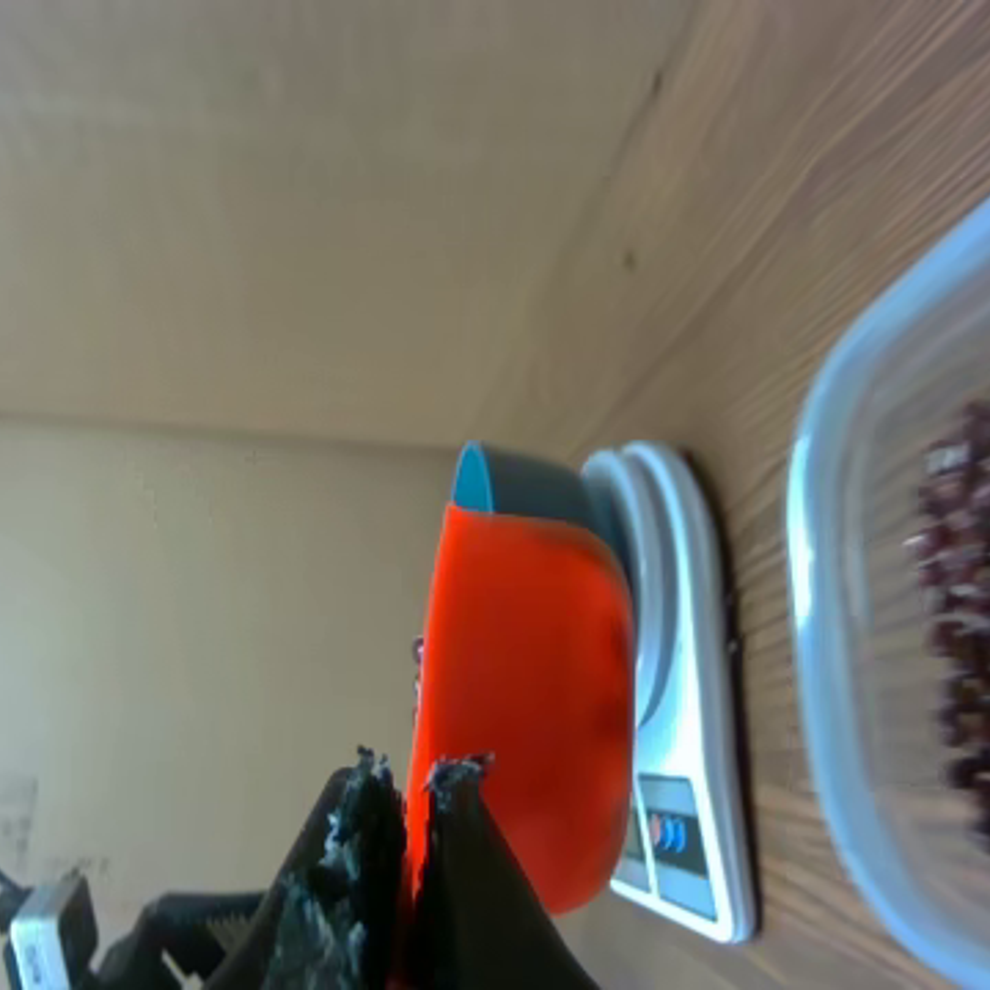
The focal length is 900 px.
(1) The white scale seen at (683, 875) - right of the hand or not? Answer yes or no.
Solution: Yes
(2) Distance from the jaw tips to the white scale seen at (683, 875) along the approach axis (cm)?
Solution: 20
